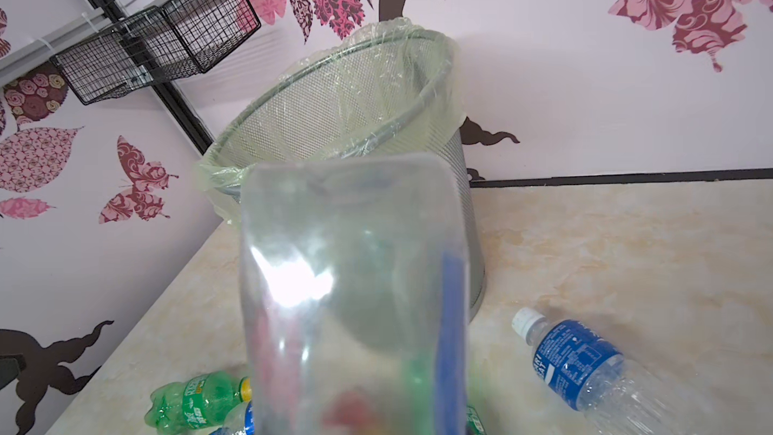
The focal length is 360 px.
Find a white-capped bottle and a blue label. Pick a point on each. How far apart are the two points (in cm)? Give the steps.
White-capped bottle: at (651, 420), depth ≈ 31.4 cm
Blue label: at (572, 353), depth ≈ 31.9 cm
Gap in the image plane ≈ 8.5 cm
Depth gap = 31.9 - 31.4 = 0.5 cm
Total distance = √(gap in the image plane² + depth gap²) = √(8.5² + 0.5²) = 8.5 cm
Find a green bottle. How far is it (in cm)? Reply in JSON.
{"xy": [189, 404], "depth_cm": 46.2}
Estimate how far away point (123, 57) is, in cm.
74.7
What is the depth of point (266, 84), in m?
0.724
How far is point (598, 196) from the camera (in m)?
0.500
